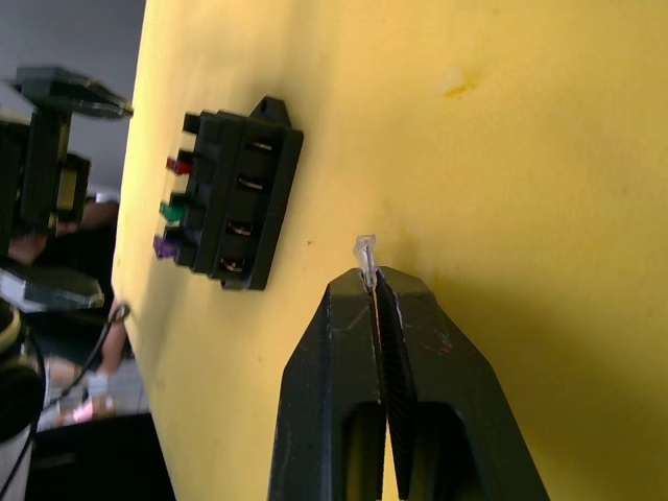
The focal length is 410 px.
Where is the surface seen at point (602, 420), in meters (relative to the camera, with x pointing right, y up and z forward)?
(0.043, -0.028, 0.066)

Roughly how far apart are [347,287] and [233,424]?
12.1cm

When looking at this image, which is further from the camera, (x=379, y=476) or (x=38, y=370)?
(x=38, y=370)

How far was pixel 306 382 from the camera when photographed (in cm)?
6.3

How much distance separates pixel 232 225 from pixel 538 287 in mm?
113

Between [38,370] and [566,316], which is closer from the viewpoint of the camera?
[566,316]

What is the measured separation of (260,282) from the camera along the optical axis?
164 mm

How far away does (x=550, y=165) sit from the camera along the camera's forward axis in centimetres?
7.5

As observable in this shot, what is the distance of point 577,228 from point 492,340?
2.6cm

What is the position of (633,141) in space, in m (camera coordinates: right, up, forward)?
(0.047, 0.017, 0.065)

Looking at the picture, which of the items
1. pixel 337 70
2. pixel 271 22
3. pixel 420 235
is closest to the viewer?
pixel 420 235

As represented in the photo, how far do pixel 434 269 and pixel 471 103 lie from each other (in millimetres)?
38

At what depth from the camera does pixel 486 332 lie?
0.269 ft

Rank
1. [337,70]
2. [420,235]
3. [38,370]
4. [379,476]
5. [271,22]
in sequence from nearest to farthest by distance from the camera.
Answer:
[379,476] < [420,235] < [337,70] < [271,22] < [38,370]

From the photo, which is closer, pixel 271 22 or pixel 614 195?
pixel 614 195

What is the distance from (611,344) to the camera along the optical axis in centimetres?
6.6

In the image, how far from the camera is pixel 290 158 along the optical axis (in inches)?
5.92

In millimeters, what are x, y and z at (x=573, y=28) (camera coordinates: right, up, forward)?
(42, 39, 72)

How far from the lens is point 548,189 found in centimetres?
7.5

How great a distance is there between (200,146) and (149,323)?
0.231m

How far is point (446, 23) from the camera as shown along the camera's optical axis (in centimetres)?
9.6

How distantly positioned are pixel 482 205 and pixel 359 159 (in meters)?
0.045

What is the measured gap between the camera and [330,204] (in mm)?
131
